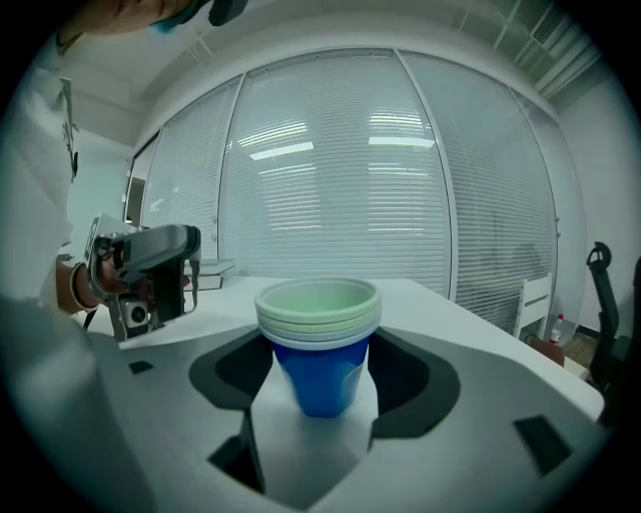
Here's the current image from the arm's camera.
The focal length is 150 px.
the depth at point x=369, y=390, in centimeters? Roughly is fine. Reply in plain English.
The distance from the camera to point x=369, y=390 is 11 cm.

Next, the distance between point x=284, y=208 and the cups at pixel x=322, y=337. Measure in centimeters. Roughly is fine. Reply in plain English.
The actual distance between point x=284, y=208 and the cups at pixel x=322, y=337 is close to 63 cm.

Guess how far the cups at pixel x=322, y=337 is from the lens. Measure in centimeters. Roughly is fine. Reply in plain English.
The distance between the lens and the cups at pixel x=322, y=337 is 6 cm.

Find the real distance, not the image one, between point x=369, y=390 and point x=399, y=159. Measure in centimeters. Roughly is fine. Reply in plain English.
The distance from point x=369, y=390 to point x=399, y=159 is 74 cm.

How far away does point x=399, y=159 sit from the point where this was shot, in centimeters? Roughly is fine. Reply in plain English.
Point x=399, y=159 is at a depth of 54 cm.

How far does the camera sit from point x=298, y=270, in centimeters? Roughly is fine. Reply in plain English.
Looking through the camera, point x=298, y=270 is about 63 cm away.

Camera-to-point x=407, y=244 range, in centimeters? Roughly is fine. Reply in plain English.
As far as I can tell, point x=407, y=244 is 56 cm from the camera.

